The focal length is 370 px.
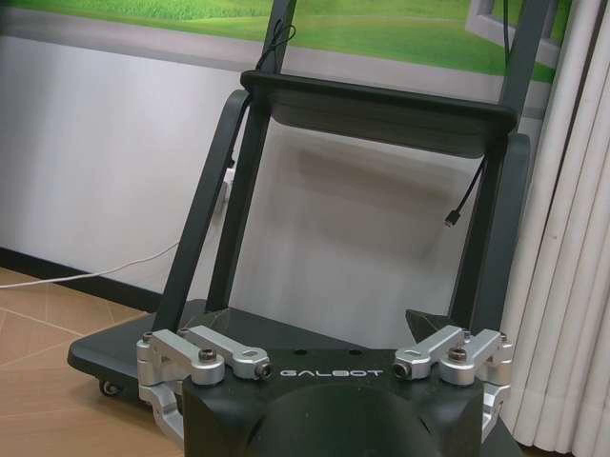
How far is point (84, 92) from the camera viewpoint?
1071 mm

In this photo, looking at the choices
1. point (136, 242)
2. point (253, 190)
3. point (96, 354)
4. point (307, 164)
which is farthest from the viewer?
point (136, 242)

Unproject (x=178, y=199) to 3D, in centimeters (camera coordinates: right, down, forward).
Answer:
(-33.3, -8.7, 101.5)

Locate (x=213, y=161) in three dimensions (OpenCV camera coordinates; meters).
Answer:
(-0.165, -0.132, 0.706)

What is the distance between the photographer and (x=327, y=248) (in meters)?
0.941

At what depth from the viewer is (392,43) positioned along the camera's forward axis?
35.86 inches

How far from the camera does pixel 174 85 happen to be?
101.7 centimetres

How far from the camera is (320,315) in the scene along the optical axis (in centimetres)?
94.2

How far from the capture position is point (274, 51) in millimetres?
833

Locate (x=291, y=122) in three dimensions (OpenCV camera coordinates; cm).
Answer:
(-2.4, -25.8, 88.3)

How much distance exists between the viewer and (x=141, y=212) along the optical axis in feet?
3.401

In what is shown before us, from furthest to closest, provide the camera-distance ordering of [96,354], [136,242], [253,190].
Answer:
1. [136,242]
2. [253,190]
3. [96,354]

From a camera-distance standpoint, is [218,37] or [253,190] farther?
[218,37]

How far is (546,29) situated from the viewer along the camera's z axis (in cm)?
84.1

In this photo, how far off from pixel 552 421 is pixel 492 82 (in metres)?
0.730

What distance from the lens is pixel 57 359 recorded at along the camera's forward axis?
67.9cm

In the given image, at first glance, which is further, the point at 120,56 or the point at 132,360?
the point at 120,56

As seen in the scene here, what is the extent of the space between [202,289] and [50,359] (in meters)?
0.389

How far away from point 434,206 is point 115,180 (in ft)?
2.827

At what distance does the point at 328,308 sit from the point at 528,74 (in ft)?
2.172

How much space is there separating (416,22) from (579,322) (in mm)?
751

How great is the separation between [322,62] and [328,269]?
1.728 ft

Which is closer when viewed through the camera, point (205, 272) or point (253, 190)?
point (253, 190)
